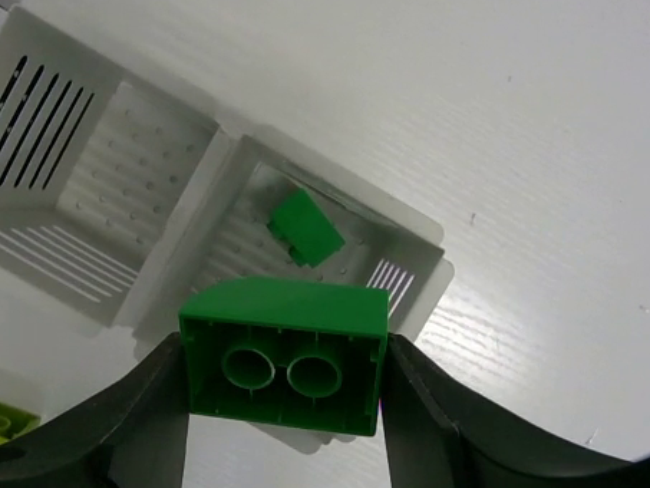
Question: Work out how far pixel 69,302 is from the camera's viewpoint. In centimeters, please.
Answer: 17.8 centimeters.

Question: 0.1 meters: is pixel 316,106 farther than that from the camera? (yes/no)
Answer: Yes.

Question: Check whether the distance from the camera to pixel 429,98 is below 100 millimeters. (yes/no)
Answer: No.

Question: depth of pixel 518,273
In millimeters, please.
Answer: 293 millimeters.

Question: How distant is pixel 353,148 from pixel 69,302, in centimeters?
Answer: 15.7 centimeters.

